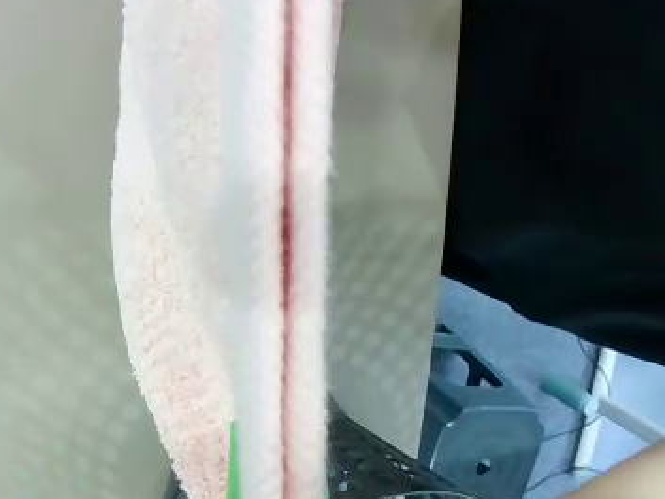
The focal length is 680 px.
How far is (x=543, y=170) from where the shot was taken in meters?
0.49

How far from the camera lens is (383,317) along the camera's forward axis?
56.5 centimetres

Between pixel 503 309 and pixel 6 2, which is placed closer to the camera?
pixel 6 2

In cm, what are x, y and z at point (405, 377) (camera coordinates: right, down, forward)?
(6.5, 11.1, 58.7)

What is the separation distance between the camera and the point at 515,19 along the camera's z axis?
20.01 inches

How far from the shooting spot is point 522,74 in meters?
0.50

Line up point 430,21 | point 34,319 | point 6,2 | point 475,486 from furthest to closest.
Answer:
point 475,486, point 430,21, point 34,319, point 6,2

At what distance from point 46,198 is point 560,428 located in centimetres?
187.5

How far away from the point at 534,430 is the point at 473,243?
0.88 metres

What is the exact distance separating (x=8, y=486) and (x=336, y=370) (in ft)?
0.93

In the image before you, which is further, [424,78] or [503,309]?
[503,309]

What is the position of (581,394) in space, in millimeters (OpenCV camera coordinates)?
(741, 414, 1893)

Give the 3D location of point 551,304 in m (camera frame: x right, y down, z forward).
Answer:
(0.178, 0.042, 0.534)

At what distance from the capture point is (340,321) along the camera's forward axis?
55.0cm

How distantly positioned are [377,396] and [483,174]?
8.21 inches

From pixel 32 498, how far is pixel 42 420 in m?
0.07

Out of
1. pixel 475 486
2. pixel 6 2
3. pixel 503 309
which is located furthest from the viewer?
pixel 503 309

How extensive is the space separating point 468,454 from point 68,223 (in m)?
1.02

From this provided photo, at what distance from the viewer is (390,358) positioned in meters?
0.58

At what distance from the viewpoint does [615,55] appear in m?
0.42

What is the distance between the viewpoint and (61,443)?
47.7 centimetres

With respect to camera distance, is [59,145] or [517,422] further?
[517,422]

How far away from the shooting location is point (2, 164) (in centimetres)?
42.4
